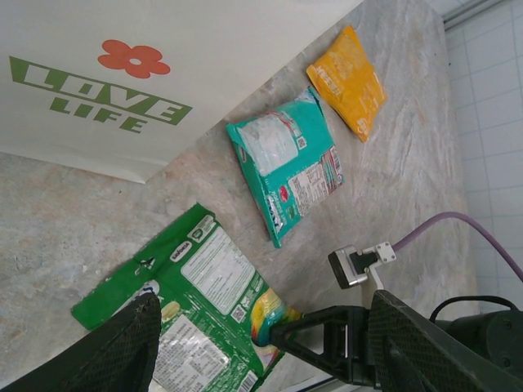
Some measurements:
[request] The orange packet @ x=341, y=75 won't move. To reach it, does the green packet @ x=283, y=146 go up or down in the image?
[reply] up
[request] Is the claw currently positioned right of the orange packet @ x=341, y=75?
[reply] no
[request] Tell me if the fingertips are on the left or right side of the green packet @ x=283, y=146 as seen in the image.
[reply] left
